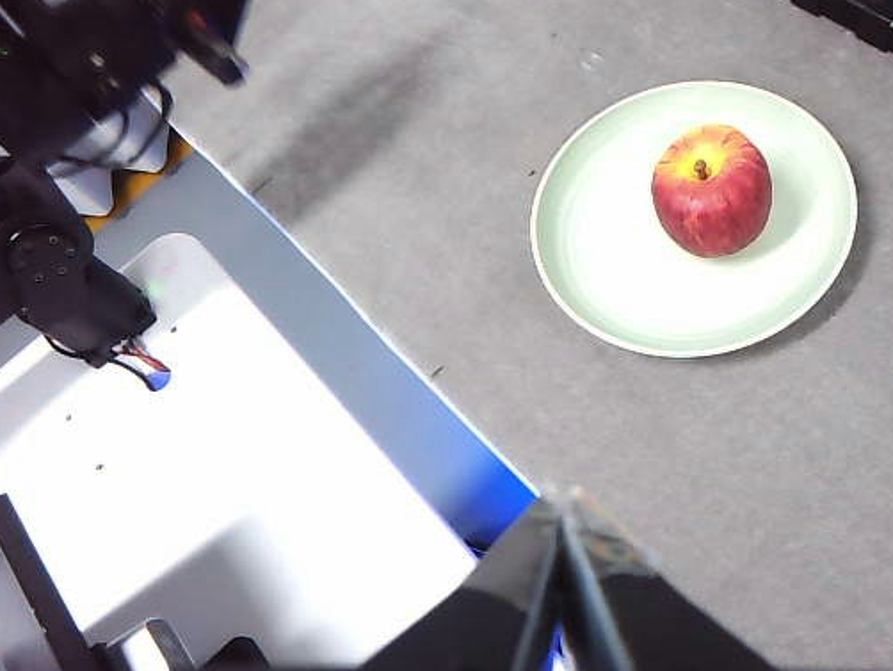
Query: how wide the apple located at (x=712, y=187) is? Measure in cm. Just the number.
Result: 7.3
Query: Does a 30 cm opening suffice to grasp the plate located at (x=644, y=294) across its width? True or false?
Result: true
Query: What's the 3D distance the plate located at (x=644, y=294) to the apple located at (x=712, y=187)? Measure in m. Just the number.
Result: 0.087
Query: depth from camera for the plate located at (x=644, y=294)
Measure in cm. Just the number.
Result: 50.9
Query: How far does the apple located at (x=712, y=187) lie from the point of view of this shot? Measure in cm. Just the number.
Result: 44.9
